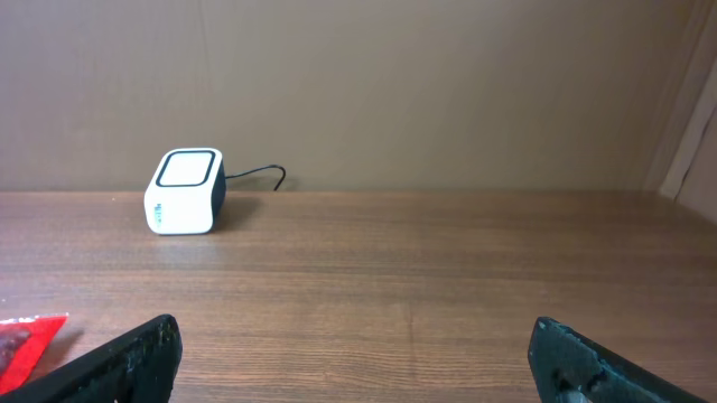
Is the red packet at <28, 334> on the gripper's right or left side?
left
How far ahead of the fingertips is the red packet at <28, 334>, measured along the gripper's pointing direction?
about 15.8 centimetres
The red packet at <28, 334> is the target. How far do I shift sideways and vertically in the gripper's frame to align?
left 27.9 centimetres / down 16.0 centimetres
